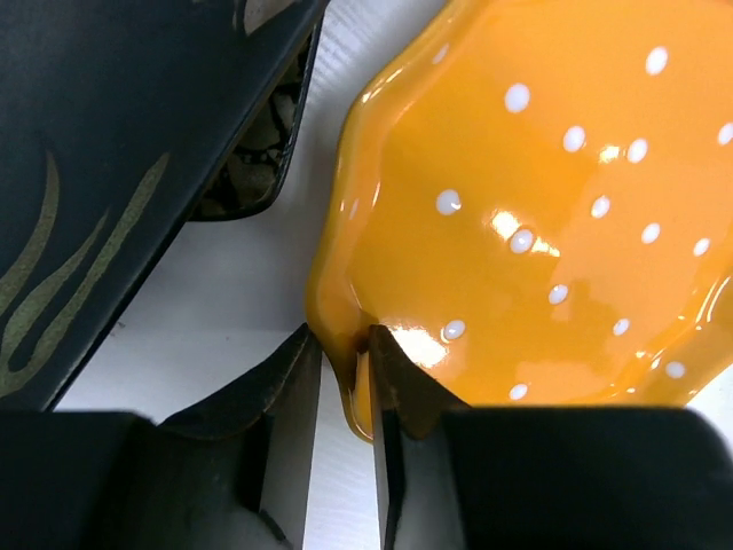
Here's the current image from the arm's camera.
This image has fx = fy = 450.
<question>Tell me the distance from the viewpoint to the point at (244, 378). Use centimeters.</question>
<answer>roughly 9.6 cm</answer>
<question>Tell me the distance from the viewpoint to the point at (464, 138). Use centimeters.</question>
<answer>roughly 13.1 cm</answer>
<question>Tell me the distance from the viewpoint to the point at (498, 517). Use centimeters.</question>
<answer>roughly 2.9 cm</answer>
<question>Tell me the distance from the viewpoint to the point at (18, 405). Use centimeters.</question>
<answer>roughly 7.8 cm</answer>
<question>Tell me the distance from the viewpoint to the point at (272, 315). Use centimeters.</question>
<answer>roughly 14.6 cm</answer>
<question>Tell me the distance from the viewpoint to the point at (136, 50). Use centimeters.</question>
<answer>roughly 7.7 cm</answer>
